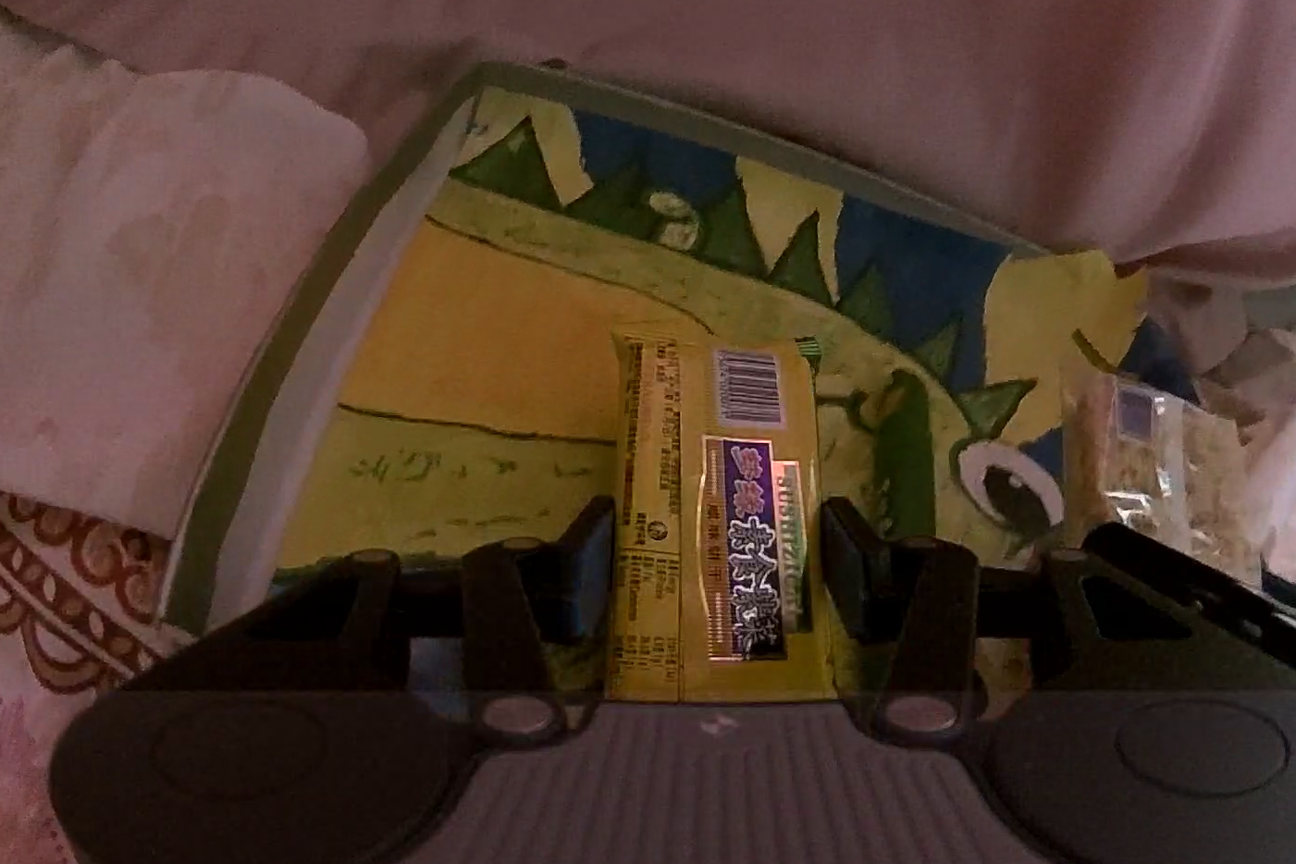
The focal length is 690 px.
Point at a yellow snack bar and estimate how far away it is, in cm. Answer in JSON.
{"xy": [720, 598], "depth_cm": 13.0}
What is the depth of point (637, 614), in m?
0.13
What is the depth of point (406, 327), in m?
0.19
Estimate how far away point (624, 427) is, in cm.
15.2
